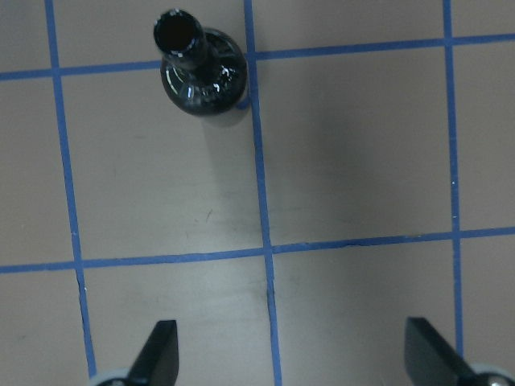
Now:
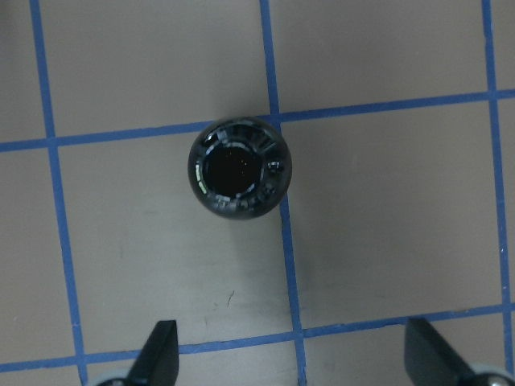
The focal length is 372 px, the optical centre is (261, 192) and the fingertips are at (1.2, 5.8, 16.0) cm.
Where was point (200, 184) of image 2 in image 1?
[172, 87]
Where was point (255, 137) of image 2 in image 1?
[218, 45]
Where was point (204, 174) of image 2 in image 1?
[173, 77]
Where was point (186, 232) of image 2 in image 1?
[171, 156]
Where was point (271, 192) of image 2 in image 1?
[227, 92]
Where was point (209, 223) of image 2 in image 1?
[191, 148]
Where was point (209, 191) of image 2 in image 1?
[179, 91]
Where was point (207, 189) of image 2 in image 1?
[177, 90]
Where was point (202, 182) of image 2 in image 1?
[173, 84]
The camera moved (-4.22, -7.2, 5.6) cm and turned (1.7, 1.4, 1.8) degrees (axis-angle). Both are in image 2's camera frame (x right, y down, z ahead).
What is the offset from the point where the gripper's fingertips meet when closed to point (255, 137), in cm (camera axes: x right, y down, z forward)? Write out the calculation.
Match in image 1: (218, 45)
Lens distortion: small
Without the rotation = (218, 45) rotated by (-1.7, -1.4, -1.8) degrees = (205, 59)
Disparity in y = 59 - 137 = -78 px
Pixels from centre = 59 - 192 = -133 px
Depth = (focal length · move down - pixels from centre · move ahead) / disparity = (372 · (-7.2) - (-133) · 5.6) / (-78) = (-2678.4 - (-744.8)) / (-78) = -1933.6 / (-78) = 24.8 cm
Right of the camera = (x - centre x) · depth / focal length = (255 - 261) · 24.8 / 372 = -0.4 cm
Down from the camera = (y - centre y) · depth / focal length = (137 - 192) · 24.8 / 372 = -3.7 cm
Offset = (right, down, depth) - fingertips = (-0.4, -3.7, 24.8) - (1.2, 5.8, 16.0) = (-1.6, -9.5, 8.8) cm
Between the fingers? no
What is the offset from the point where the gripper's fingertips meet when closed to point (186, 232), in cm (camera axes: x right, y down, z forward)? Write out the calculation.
Match in image 1: (171, 156)
Lens distortion: small
Without the rotation = (171, 156) rotated by (-1.7, -1.4, -1.8) degrees = (161, 170)
Disparity in y = 170 - 232 = -62 px
Pixels from centre = 170 - 192 = -22 px
Depth = (focal length · move down - pixels from centre · move ahead) / disparity = (372 · (-7.2) - (-22) · 5.6) / (-62) = (-2678.4 - (-123.2)) / (-62) = -2555.2 / (-62) = 41.2 cm
Right of the camera = (x - centre x) · depth / focal length = (186 - 261) · 41.2 / 372 = -8.3 cm
Down from the camera = (y - centre y) · depth / focal length = (232 - 192) · 41.2 / 372 = 4.4 cm
Offset = (right, down, depth) - fingertips = (-8.3, 4.4, 41.2) - (1.2, 5.8, 16.0) = (-9.5, -1.4, 25.2) cm
Between the fingers? no
